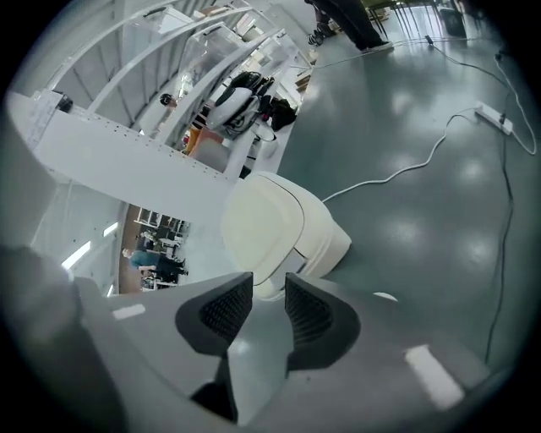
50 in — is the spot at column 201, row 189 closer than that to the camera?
Yes
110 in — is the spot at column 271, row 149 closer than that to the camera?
Yes
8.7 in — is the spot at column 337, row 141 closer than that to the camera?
No
